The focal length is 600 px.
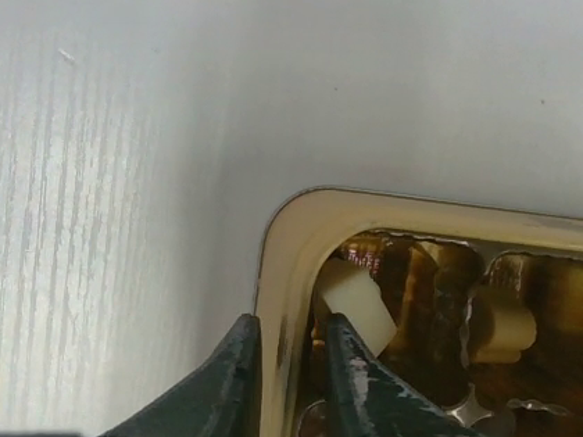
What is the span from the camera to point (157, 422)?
82mm

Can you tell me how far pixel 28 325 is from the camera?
178 millimetres

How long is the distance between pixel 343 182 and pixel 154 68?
0.065 m

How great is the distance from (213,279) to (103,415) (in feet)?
0.182

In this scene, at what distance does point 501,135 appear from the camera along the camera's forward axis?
196mm

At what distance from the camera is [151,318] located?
0.184 m

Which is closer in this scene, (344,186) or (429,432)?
(429,432)

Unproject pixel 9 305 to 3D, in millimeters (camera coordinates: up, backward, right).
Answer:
(-26, -176, -83)

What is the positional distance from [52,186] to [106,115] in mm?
26

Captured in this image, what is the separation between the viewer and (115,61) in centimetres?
17.1

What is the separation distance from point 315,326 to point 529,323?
0.067 meters

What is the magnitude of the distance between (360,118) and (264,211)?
4.1 centimetres

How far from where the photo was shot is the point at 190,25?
17.3cm

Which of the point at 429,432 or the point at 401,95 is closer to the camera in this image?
the point at 429,432

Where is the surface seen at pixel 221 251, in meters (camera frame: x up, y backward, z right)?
(-0.010, -0.185, -0.022)

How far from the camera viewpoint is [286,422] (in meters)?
0.137

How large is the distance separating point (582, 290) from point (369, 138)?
0.077 metres

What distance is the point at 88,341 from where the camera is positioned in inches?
7.15

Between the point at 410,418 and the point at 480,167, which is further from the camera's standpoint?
the point at 480,167

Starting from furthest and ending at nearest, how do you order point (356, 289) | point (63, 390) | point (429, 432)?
point (63, 390)
point (356, 289)
point (429, 432)

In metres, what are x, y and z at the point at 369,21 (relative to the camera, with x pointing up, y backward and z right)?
(0.059, -0.182, 0.023)

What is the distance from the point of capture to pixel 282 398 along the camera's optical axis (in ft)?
0.442

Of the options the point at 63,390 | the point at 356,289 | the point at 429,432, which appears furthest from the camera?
the point at 63,390
